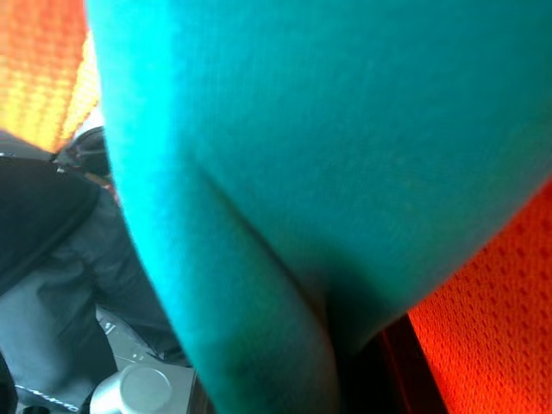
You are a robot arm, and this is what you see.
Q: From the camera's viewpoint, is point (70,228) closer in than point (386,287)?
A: no
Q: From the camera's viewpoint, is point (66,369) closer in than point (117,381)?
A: no
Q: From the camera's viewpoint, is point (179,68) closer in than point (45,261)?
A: yes
